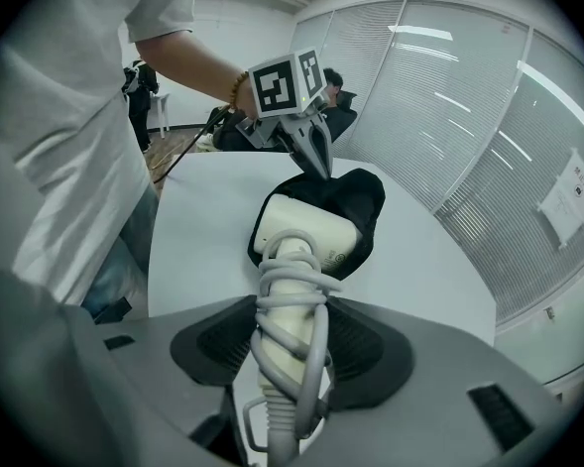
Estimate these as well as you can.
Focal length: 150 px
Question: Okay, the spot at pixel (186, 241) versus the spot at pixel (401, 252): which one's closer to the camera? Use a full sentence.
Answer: Out of the spot at pixel (186, 241) and the spot at pixel (401, 252), closest to the camera is the spot at pixel (186, 241).

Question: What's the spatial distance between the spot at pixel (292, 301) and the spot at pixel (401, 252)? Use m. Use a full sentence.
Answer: distance from the spot at pixel (292, 301) to the spot at pixel (401, 252) is roughly 0.368 m

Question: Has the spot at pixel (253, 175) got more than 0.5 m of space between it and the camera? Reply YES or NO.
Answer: NO

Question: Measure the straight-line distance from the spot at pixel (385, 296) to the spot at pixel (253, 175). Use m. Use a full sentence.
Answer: The spot at pixel (253, 175) lies at a distance from the spot at pixel (385, 296) of about 0.410 m.

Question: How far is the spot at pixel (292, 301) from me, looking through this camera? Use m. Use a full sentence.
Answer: The depth of the spot at pixel (292, 301) is 0.086 m.

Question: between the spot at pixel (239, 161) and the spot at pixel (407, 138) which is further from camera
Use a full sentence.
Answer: Of the pair the spot at pixel (239, 161) and the spot at pixel (407, 138), the one farther out is the spot at pixel (407, 138).

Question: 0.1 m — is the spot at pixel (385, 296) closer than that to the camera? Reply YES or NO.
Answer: NO

